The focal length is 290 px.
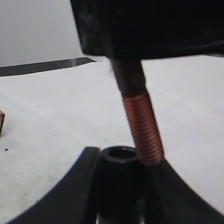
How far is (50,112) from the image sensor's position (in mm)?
530

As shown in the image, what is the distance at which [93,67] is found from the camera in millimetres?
821

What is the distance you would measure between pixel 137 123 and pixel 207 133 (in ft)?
1.77

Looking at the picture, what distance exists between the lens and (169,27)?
0.260ft

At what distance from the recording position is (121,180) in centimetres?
10.6

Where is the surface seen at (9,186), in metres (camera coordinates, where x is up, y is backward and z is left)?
(-0.087, -0.353, 0.119)

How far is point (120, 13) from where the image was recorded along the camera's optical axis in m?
0.07

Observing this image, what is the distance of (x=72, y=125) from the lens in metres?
0.51

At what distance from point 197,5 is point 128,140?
42.9 cm

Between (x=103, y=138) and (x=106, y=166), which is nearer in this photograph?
(x=106, y=166)

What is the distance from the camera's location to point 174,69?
2.408 feet

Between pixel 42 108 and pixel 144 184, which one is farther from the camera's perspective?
pixel 42 108

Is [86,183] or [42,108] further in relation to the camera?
[42,108]

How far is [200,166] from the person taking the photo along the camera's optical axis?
48.2cm

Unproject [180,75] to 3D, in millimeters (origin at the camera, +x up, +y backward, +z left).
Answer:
(93, -729, -173)

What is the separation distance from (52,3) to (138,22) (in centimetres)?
87.0

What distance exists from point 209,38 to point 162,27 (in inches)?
0.59
